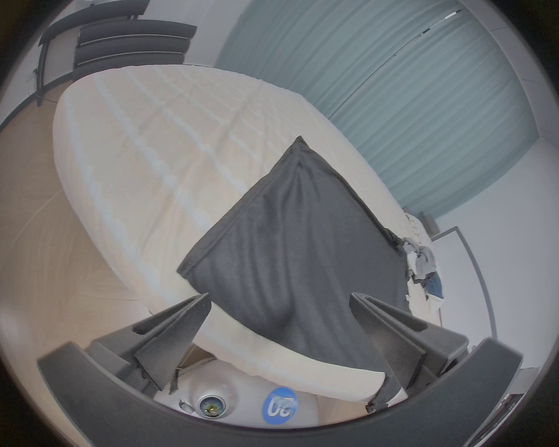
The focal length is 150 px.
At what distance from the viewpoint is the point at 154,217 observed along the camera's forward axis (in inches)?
4.72

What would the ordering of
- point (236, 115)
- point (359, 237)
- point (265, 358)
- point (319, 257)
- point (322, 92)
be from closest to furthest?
point (265, 358) → point (319, 257) → point (236, 115) → point (359, 237) → point (322, 92)

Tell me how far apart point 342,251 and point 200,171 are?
0.847 feet

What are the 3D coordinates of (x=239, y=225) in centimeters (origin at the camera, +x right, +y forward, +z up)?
(-4.3, 16.4, -0.2)

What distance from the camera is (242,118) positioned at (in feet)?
0.953

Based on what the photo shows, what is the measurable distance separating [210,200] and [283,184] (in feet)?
0.400

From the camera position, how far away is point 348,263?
254 millimetres

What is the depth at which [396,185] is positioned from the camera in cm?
138.1

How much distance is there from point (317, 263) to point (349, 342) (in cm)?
13.0

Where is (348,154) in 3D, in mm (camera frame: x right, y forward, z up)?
(386, 737, 377)

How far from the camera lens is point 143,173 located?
0.414 feet

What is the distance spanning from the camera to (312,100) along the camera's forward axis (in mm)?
1233

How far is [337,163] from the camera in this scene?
0.505 m

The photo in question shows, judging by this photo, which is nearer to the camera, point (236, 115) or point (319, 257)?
point (319, 257)

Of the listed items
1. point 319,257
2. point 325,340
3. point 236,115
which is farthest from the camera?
point 236,115

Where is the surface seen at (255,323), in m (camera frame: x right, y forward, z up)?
(-0.022, 0.126, -0.094)

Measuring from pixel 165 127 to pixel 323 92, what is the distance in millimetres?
1618

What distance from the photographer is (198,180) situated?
16.5cm

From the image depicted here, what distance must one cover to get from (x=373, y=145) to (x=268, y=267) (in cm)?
168.1

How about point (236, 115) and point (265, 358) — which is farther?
point (236, 115)

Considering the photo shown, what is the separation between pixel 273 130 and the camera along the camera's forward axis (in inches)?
13.52

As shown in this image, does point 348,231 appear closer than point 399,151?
Yes

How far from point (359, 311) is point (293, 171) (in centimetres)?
25.3
